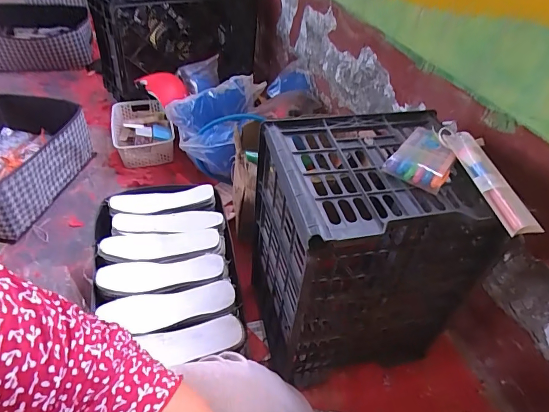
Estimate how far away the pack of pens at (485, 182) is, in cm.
53.6
